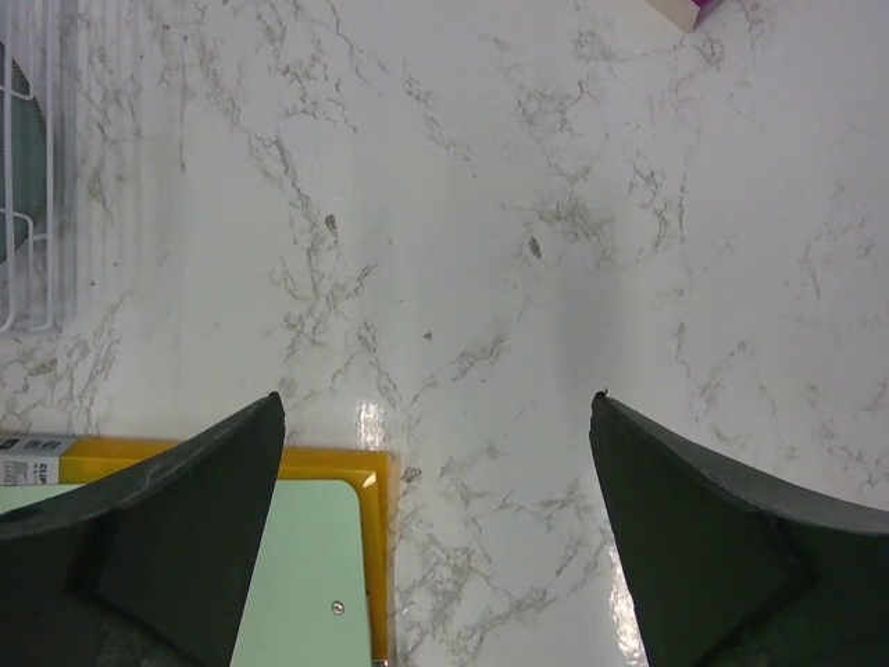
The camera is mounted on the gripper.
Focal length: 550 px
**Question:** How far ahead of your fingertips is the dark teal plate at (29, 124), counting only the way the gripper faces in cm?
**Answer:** 27.0 cm

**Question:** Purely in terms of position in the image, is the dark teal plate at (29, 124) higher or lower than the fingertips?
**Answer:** higher

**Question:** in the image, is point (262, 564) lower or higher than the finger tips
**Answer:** lower

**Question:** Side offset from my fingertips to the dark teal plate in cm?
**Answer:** left: 27.9 cm

